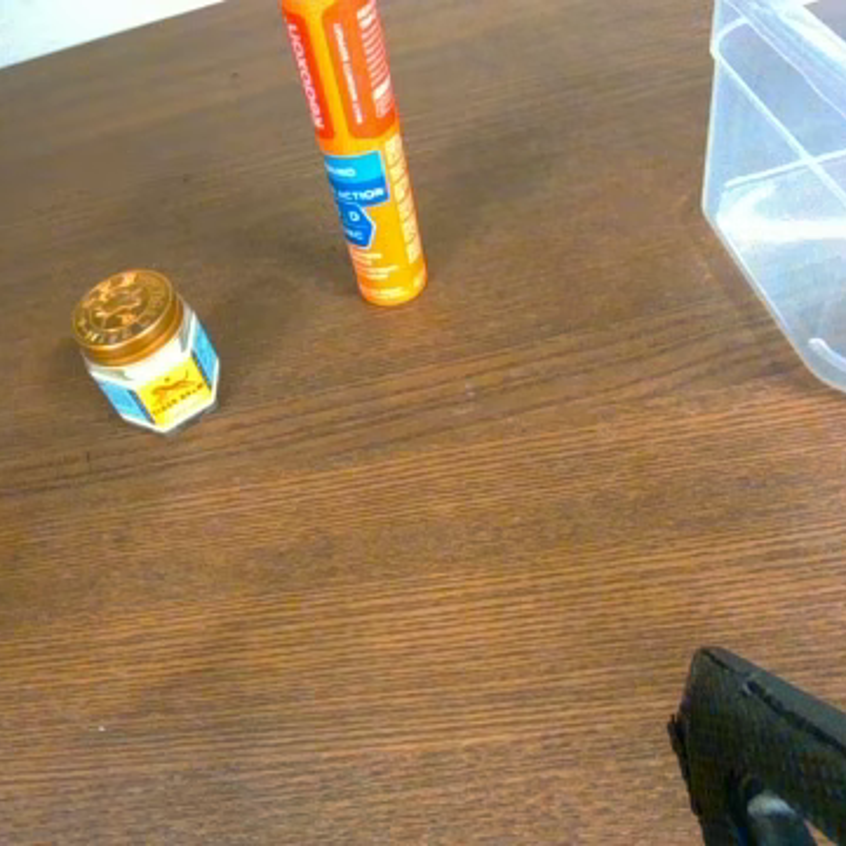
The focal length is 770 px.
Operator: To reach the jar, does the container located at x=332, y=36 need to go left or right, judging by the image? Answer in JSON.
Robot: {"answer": "left"}
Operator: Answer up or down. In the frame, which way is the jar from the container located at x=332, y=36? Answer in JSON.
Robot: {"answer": "down"}
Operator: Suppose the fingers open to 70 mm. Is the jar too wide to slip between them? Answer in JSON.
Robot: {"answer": false}
